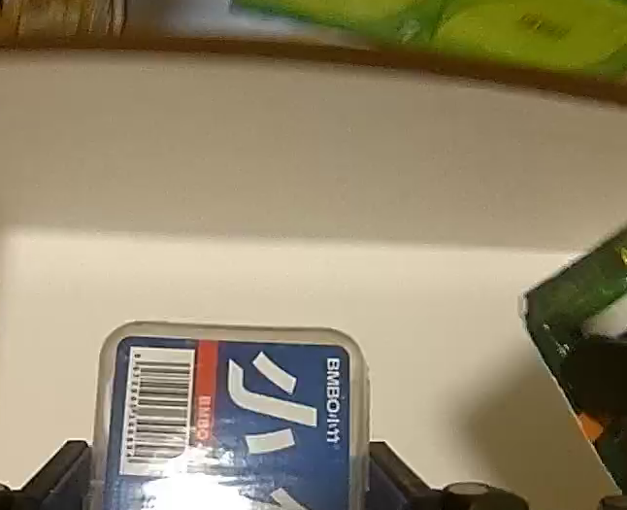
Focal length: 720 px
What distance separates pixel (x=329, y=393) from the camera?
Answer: It's about 13.5cm away.
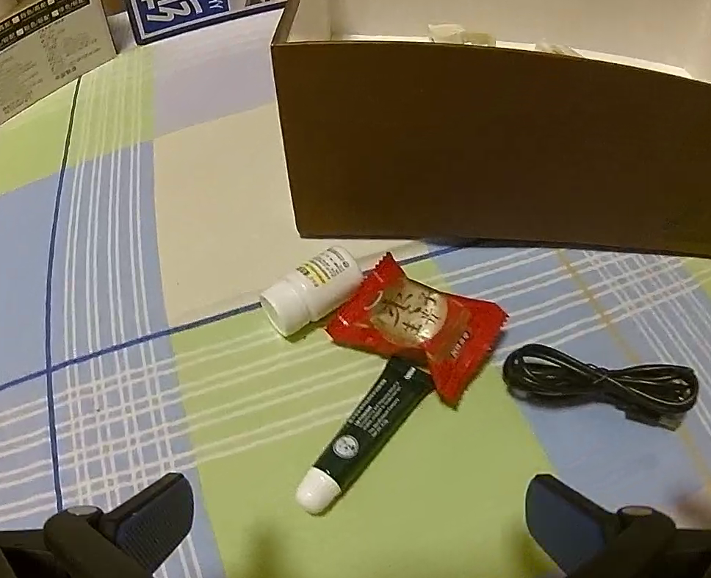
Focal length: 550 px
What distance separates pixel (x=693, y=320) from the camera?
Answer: It's about 26.5cm away.
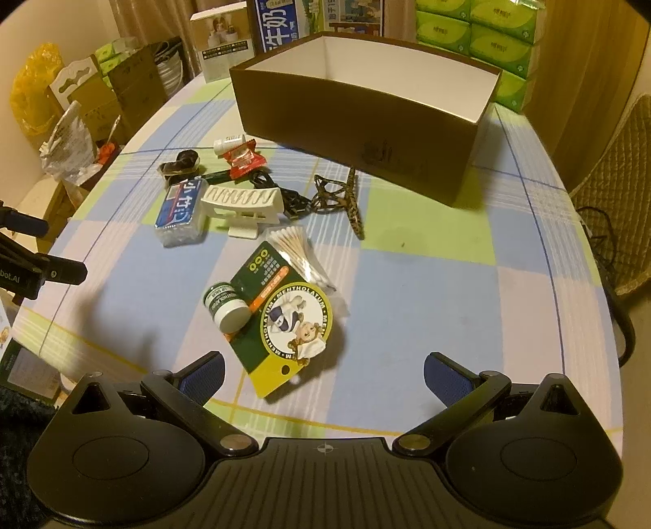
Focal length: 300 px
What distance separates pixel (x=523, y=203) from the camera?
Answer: It's about 33.6cm away.
